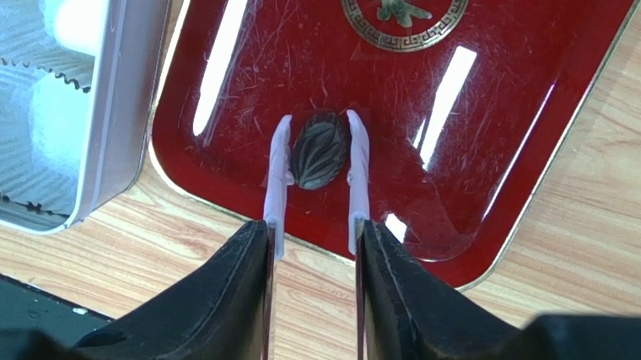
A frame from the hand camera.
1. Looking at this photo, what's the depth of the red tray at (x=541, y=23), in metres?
0.230 meters
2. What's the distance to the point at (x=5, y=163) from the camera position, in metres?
0.244 meters
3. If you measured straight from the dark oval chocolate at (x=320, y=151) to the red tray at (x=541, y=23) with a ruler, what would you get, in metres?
0.108 meters
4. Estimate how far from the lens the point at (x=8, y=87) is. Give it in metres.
0.236 meters
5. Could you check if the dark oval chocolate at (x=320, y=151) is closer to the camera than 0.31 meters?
Yes
